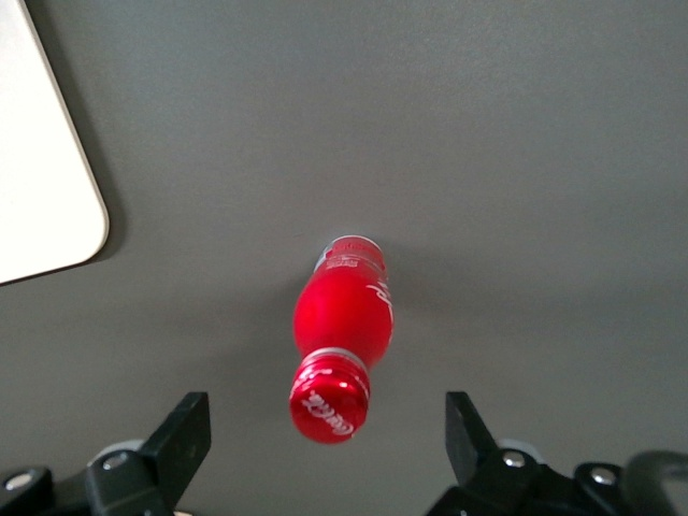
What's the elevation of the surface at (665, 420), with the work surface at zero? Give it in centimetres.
0.0 cm
